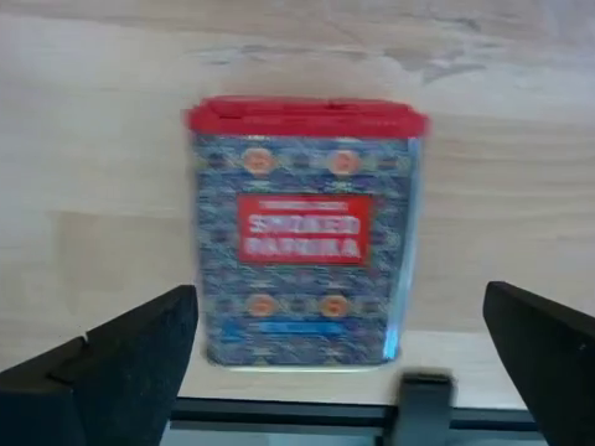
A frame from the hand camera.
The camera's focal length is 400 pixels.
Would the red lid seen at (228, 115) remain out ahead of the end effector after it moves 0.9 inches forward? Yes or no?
no
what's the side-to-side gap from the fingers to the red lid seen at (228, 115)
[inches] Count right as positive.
-1.1
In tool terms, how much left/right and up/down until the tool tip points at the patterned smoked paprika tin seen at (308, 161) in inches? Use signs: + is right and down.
(-0.3, -1.4)
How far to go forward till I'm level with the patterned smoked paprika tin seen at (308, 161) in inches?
0.4
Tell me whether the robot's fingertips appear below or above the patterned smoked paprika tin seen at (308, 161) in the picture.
below
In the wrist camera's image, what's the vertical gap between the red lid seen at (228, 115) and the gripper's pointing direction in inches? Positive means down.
-1.8
